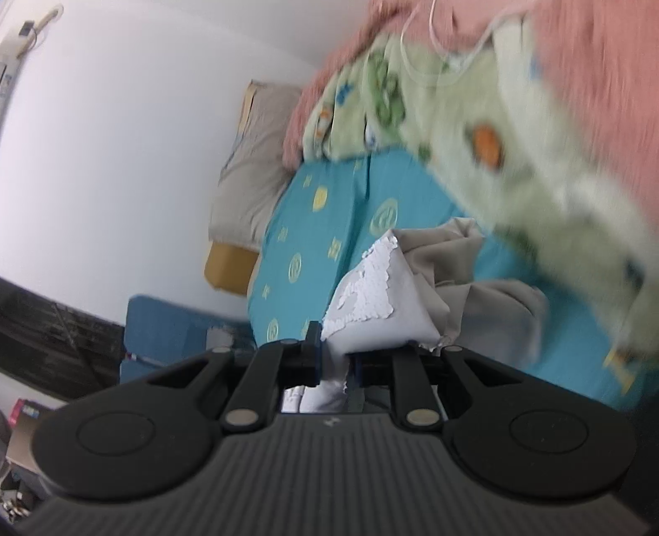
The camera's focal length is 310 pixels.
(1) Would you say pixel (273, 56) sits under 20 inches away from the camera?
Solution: Nope
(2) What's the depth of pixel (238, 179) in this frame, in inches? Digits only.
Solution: 44.1
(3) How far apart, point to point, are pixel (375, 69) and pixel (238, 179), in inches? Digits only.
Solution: 31.0
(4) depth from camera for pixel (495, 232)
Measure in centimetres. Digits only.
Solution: 31.8
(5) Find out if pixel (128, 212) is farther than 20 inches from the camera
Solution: Yep
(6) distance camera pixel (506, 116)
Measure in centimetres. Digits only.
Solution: 22.1
